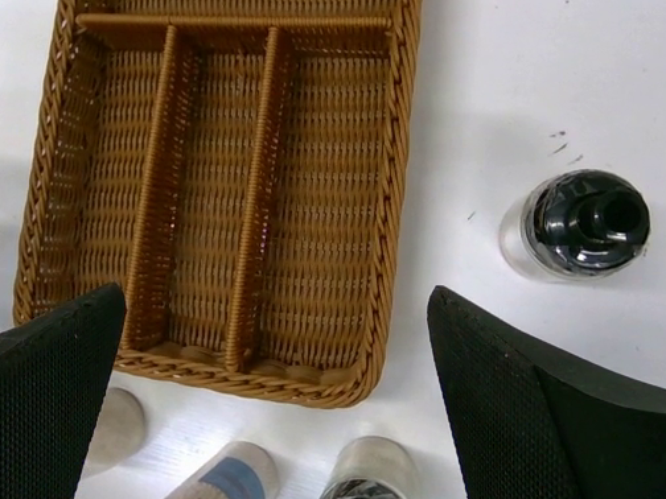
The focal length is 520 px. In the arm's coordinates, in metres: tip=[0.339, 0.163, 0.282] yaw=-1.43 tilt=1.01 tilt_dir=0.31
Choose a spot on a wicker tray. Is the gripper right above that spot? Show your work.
Wicker tray: at (222, 140)
Going straight down, the gripper lands at: (366, 291)
Error right in the picture: about -0.126 m
Error up in the picture: about 0.126 m
Picture right, in the arm's axes = (cos(yaw), sin(yaw)) = (cos(-1.43), sin(-1.43)) = (0.140, -0.990)
Picture up, in the arm's axes = (-sin(yaw), cos(yaw)) = (0.990, 0.140)
Move = error right * picture right + error up * picture up = -0.126 * (0.140, -0.990) + 0.126 * (0.990, 0.140) = (0.107, 0.142) m
Goal = tip + move = (0.339, 0.163) + (0.107, 0.142) = (0.446, 0.305) m
Distance to move = sqrt(0.107^2 + 0.142^2) = 0.178 m
Lined up (within 0.02 m)? 0.178 >= 0.02, so no
